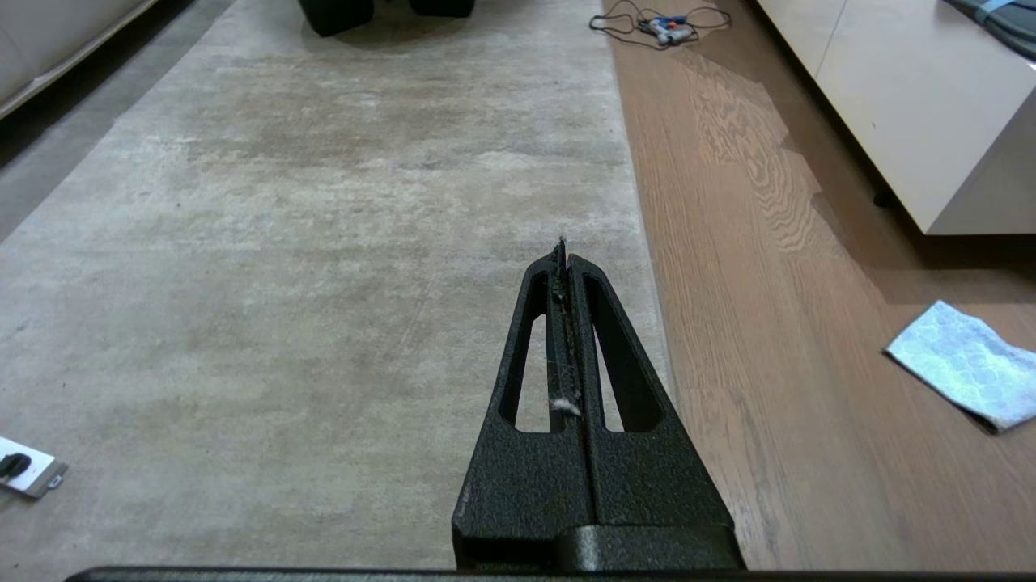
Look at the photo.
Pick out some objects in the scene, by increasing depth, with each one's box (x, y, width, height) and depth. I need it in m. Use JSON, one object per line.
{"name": "white metal device", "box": [0, 437, 68, 61], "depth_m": 0.772}
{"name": "light blue cloth", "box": [885, 301, 151, 131], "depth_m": 0.862}
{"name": "white cabinet", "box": [760, 0, 276, 234], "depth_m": 0.863}
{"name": "gray rug", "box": [0, 0, 666, 582], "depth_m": 0.983}

